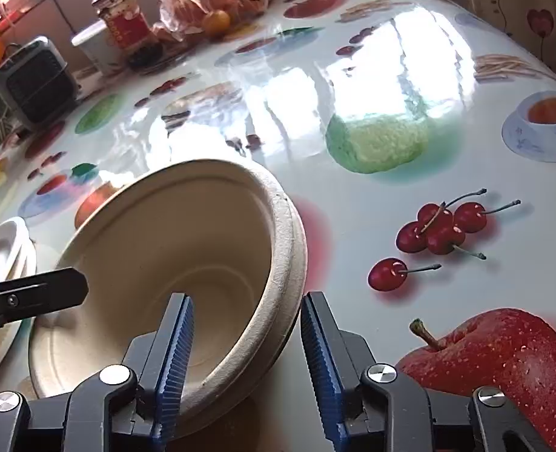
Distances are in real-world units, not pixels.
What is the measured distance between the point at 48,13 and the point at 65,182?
61.2 cm

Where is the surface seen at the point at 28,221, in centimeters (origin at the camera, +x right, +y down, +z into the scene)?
(-25.7, -0.2, 32.5)

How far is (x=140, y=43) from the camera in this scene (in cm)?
48.3

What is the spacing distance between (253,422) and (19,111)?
57.0 cm

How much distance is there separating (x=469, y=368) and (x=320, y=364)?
0.077m

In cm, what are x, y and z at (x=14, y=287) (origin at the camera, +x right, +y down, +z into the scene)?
(-11.4, 2.9, 13.1)

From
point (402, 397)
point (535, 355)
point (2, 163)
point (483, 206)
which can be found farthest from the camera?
point (2, 163)

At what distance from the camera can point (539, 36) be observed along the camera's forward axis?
14.81 inches

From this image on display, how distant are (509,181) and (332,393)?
15.6cm

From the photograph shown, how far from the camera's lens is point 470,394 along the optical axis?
0.121 meters

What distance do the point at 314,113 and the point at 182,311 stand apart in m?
0.205

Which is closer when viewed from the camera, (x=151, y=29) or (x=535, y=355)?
(x=535, y=355)

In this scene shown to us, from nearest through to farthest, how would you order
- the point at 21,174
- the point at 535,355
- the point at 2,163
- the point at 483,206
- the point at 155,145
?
the point at 535,355, the point at 483,206, the point at 155,145, the point at 21,174, the point at 2,163

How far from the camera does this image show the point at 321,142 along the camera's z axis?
9.75 inches

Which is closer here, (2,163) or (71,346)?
(71,346)

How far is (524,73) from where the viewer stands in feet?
0.690

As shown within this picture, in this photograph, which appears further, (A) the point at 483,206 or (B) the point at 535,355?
(A) the point at 483,206

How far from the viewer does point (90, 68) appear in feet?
2.138

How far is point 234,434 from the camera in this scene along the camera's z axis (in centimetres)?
14.2

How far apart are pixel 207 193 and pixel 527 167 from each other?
170mm

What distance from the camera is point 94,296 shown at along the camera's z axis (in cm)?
16.8

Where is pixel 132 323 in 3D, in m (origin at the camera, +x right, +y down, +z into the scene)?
(-0.072, 0.050, 0.174)

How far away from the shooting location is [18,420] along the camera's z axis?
0.055 meters
